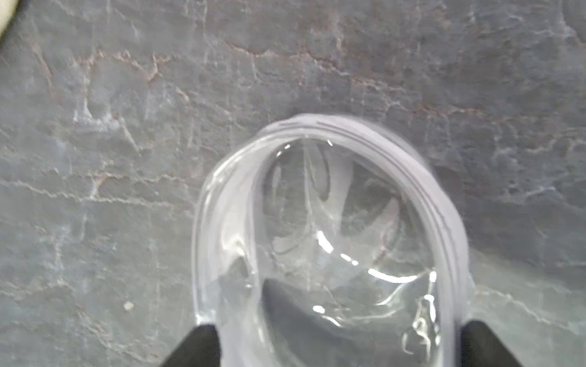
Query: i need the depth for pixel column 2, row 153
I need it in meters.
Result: 0.190 m
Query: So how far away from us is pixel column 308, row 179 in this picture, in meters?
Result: 0.132 m
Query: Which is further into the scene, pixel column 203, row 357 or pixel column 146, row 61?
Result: pixel column 146, row 61
